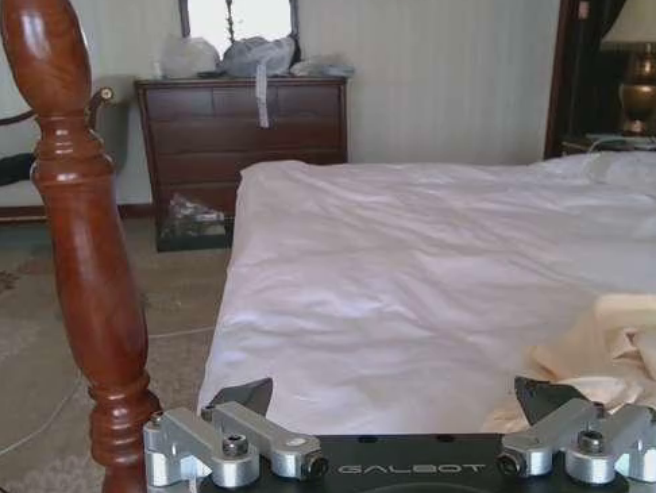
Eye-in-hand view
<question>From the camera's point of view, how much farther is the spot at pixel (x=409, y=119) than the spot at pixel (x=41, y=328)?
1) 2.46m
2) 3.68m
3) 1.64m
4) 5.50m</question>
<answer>3</answer>
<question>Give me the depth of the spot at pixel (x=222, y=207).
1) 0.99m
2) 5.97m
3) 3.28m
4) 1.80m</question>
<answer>3</answer>
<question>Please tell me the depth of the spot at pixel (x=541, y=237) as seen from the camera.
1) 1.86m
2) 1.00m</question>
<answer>2</answer>
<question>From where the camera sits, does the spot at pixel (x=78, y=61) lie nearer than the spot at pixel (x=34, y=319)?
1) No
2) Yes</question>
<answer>2</answer>
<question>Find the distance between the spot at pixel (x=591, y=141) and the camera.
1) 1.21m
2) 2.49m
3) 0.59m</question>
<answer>2</answer>
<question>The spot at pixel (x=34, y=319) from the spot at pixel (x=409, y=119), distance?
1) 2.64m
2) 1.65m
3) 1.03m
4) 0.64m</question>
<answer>1</answer>
